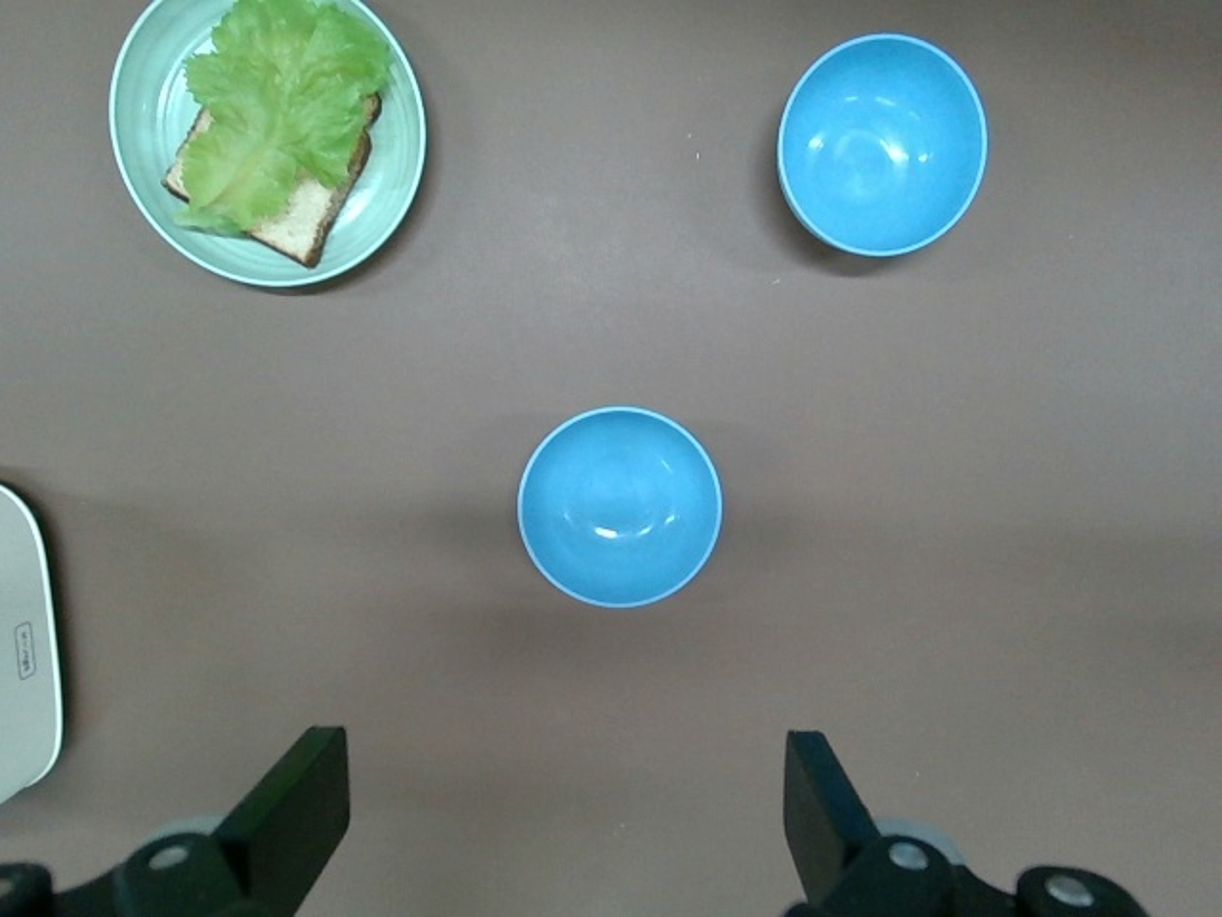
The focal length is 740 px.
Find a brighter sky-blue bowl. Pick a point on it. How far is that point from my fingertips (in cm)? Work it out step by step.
Where the fingertips would meet: at (570, 746), depth: about 16.4 cm
Brighter sky-blue bowl: at (883, 144), depth: about 50.1 cm
Forward = object depth - fingertip depth = 50.1 - 16.4 = 33.7 cm
Right of the fingertips: about 19.2 cm
Down from the fingertips: about -28.2 cm
Distance = sqrt(forward^2 + right^2 + down^2) = sqrt(33.7^2 + 19.2^2 + (-28.2)^2) = 48.0 cm
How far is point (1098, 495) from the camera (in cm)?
55.0
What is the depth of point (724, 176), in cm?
50.7
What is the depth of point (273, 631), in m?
0.54
